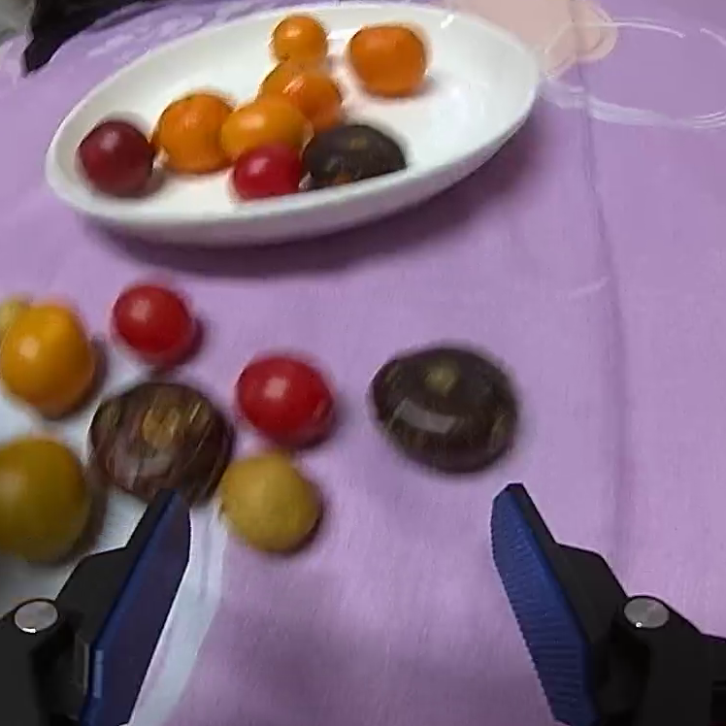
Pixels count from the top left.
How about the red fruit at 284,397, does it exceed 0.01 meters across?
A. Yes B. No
A
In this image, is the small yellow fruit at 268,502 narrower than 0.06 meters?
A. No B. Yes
B
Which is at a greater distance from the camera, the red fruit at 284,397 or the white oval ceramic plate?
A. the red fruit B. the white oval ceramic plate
B
